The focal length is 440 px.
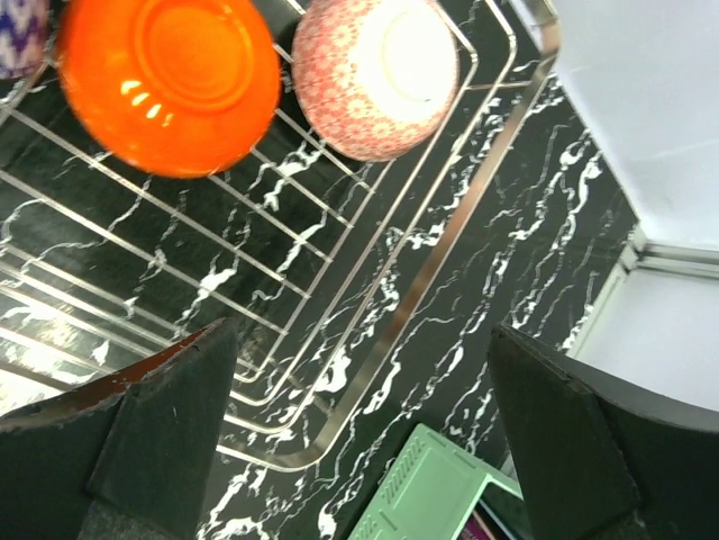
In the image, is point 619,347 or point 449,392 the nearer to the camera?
point 449,392

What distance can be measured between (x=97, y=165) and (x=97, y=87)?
0.241 ft

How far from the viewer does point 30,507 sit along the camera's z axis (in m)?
0.062

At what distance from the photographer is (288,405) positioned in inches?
13.65

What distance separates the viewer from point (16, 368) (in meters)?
0.249

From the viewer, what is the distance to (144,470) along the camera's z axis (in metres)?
0.089

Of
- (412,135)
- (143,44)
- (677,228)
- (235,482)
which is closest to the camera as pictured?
(143,44)

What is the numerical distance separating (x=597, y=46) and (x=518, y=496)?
1.308ft

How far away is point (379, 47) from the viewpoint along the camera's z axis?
248 millimetres

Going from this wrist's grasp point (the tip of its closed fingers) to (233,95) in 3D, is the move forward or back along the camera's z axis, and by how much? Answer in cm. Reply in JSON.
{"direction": "forward", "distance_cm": 5.9}

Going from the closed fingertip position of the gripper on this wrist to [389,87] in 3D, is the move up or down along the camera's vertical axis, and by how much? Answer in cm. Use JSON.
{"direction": "up", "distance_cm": 12.8}

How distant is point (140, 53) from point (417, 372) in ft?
1.055

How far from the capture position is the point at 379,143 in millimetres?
284

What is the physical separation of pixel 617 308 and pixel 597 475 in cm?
59.8

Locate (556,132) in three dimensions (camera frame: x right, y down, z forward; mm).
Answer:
(196, -145, 445)

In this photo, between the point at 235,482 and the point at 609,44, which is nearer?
the point at 235,482

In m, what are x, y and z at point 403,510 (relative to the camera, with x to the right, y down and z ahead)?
(0.034, 0.201, 0.373)

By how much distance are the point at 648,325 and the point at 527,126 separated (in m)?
0.328

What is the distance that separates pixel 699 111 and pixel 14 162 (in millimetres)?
516

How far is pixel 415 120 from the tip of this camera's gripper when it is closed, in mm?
175

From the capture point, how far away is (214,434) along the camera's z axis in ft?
0.421

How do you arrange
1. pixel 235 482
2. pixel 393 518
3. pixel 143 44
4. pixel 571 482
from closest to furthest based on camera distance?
pixel 571 482, pixel 143 44, pixel 235 482, pixel 393 518

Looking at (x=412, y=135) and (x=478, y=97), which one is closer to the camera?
(x=412, y=135)

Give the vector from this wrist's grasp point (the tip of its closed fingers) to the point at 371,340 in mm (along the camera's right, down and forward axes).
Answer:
(8, 36, 226)

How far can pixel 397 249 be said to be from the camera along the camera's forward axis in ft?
1.206

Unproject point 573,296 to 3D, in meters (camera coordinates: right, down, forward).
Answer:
(0.241, 0.025, 0.504)

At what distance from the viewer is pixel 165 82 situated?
19.4 cm
